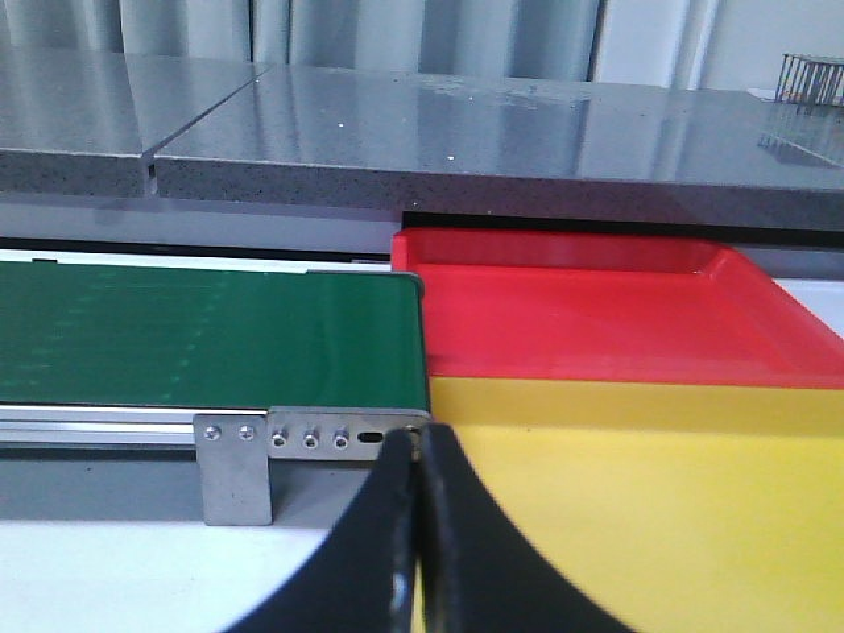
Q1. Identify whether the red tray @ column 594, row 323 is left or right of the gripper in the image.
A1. right

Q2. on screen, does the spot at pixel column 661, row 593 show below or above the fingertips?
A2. below

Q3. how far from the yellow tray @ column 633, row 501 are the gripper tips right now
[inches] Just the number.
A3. 10.9

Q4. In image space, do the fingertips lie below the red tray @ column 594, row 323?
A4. yes

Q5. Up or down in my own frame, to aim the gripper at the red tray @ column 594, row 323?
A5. down

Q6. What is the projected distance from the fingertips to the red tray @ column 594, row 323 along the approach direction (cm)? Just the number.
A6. 40.0

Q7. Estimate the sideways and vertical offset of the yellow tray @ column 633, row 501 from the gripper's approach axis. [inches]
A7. right: 4.5, then down: 6.2

